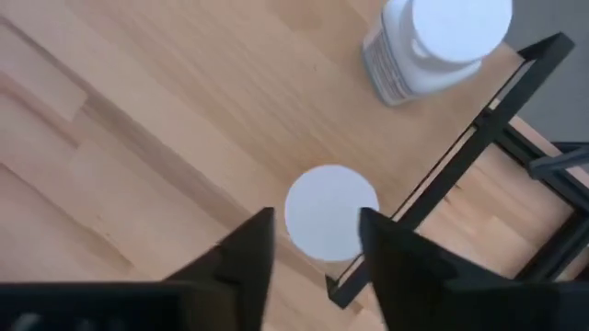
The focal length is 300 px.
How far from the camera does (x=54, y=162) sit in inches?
14.29

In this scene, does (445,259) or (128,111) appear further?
(128,111)

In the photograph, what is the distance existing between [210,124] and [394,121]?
0.126 metres

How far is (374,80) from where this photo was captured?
0.198 metres

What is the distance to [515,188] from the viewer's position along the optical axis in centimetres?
35.1

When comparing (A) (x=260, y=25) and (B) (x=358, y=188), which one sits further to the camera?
(A) (x=260, y=25)

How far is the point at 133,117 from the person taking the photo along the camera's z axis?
20.8 cm

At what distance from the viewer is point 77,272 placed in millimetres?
373

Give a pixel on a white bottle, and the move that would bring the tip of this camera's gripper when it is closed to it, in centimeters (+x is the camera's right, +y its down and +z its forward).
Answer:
(433,41), offset (4.6, -6.9, 1.0)

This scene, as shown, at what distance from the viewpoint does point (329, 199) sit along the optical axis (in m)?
0.140

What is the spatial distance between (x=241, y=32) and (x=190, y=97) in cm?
5.6

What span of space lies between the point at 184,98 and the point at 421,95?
0.150 m

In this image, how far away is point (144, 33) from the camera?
0.203 meters

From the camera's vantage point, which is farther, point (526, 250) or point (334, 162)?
point (526, 250)

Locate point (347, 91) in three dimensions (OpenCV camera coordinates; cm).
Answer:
(3.8, -5.1, 20.2)

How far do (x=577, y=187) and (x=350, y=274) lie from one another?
0.323 m

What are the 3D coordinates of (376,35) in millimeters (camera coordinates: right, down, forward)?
(48, -74, 167)

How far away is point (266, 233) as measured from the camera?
83 mm
